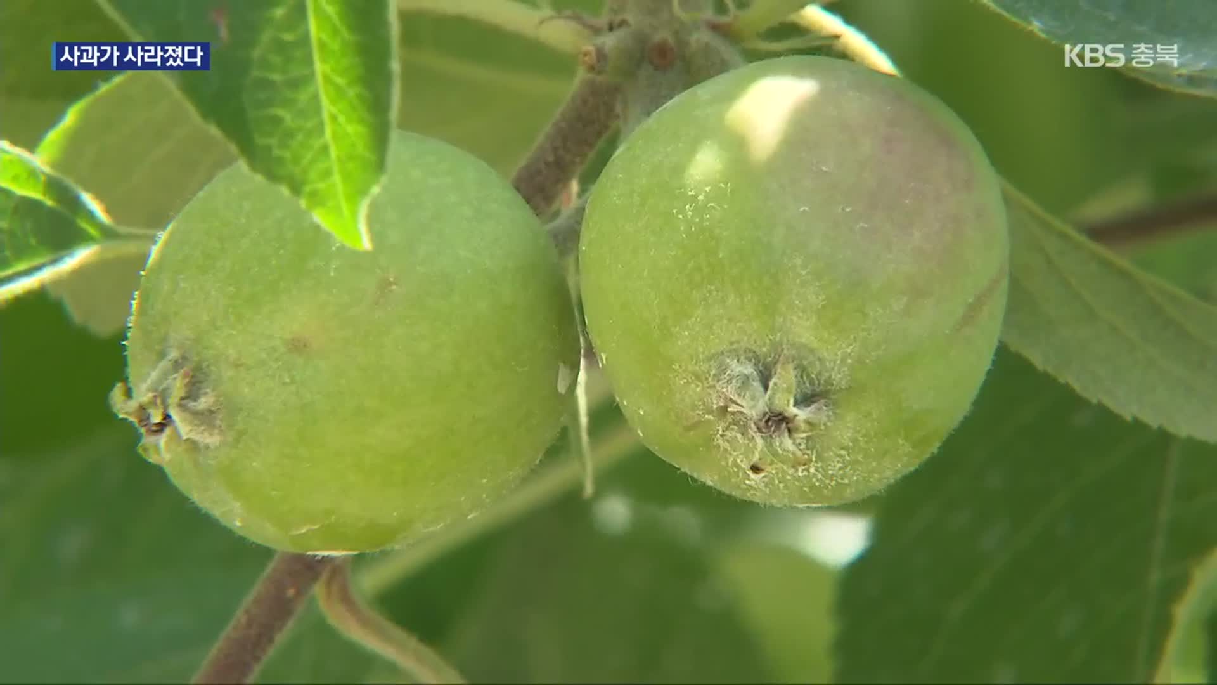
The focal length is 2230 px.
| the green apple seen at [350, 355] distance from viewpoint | 19.3 centimetres. |
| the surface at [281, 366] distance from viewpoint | 19.2 centimetres. |
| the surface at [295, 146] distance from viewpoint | 18.4 centimetres. |
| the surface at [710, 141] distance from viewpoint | 19.4 centimetres. |
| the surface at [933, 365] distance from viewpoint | 19.0 centimetres. |
